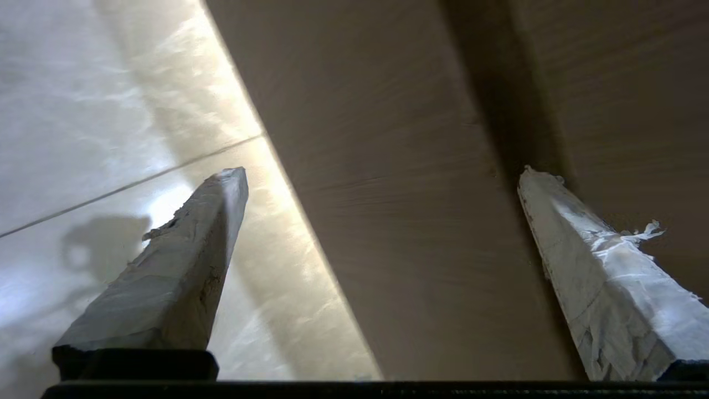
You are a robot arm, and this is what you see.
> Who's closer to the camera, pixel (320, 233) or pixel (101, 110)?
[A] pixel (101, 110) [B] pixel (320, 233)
B
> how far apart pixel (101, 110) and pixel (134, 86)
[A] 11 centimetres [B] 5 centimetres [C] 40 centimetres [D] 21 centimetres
B
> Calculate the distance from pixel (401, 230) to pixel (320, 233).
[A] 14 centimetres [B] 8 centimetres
A
